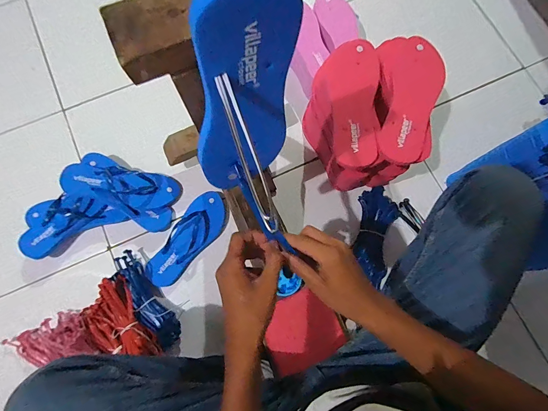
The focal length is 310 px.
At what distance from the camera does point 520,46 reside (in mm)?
862

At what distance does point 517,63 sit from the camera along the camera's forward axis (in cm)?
86.1

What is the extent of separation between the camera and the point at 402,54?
576 mm

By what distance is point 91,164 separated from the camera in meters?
0.694

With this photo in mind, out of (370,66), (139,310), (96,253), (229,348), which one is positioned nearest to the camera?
(229,348)

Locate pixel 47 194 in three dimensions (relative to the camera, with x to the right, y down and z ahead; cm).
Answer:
(-63.4, -3.2, 83.8)

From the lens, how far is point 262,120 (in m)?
0.307

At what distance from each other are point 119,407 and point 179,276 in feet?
1.108

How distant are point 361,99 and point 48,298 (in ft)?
2.628

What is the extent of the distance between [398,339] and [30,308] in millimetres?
774

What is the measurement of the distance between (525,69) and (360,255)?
2.271 feet

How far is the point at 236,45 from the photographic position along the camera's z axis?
0.215 meters

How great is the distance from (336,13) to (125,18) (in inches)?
27.69

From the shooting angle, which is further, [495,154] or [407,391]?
[495,154]

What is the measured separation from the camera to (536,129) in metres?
0.548

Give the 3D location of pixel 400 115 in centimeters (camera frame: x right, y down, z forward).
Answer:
(22.0, -15.7, 54.6)

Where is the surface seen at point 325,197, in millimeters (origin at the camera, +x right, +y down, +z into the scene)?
(126, -20, 761)

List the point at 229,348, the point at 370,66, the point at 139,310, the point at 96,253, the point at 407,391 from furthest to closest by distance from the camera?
the point at 96,253, the point at 139,310, the point at 370,66, the point at 407,391, the point at 229,348

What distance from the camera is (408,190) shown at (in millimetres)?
765

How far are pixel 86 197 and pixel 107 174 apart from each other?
0.069 m

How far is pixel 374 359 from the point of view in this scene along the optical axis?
45.4 centimetres

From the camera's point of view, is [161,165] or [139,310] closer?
[139,310]

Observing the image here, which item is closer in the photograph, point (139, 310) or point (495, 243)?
point (495, 243)
